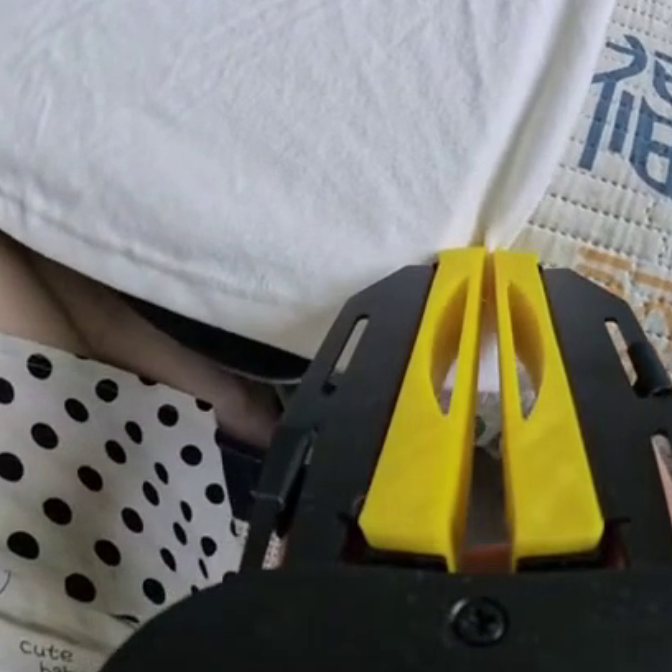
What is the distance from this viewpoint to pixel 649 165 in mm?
198

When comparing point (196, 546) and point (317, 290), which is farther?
point (196, 546)

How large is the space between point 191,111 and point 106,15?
0.409 ft

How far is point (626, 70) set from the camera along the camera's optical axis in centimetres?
20.9

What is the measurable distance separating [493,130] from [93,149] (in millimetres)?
223

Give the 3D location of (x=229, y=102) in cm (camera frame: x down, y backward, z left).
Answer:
(-11.8, -23.0, 6.2)

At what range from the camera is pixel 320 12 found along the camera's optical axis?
0.746 ft

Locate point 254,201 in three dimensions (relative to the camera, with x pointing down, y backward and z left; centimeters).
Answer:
(-6.3, -22.2, 4.1)

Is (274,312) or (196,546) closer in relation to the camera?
(274,312)

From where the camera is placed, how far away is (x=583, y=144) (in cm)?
20.8

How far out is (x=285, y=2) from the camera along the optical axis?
233 mm

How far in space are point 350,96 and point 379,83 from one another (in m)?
0.017

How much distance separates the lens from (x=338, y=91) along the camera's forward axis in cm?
21.9

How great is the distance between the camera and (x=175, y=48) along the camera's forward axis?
24.3cm

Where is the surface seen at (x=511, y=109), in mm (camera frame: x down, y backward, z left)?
(-113, -201, -82)

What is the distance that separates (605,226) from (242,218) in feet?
0.595

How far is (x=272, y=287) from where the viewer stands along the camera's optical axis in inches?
8.76

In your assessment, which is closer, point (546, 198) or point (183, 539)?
point (546, 198)

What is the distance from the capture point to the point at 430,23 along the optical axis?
214mm

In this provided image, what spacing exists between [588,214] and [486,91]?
0.083 meters

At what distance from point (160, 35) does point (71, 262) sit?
0.142m
